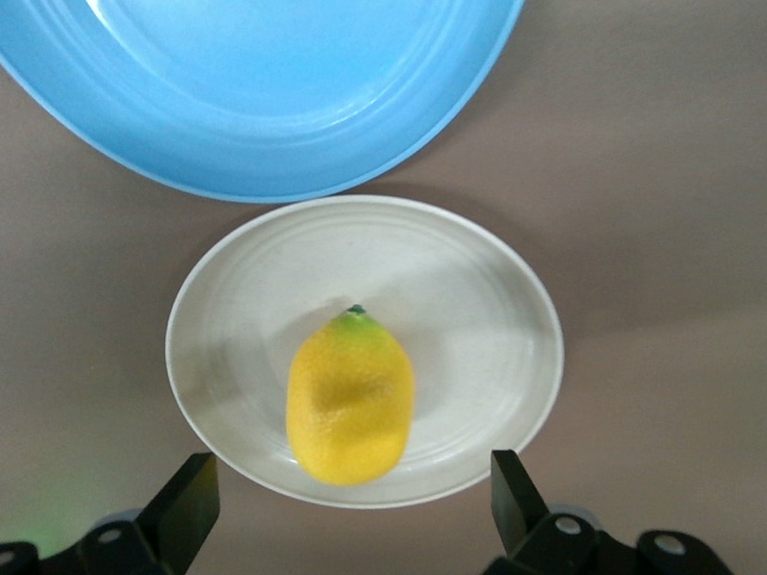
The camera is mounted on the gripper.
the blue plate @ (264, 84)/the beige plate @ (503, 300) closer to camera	blue plate
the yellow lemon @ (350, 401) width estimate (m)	0.058
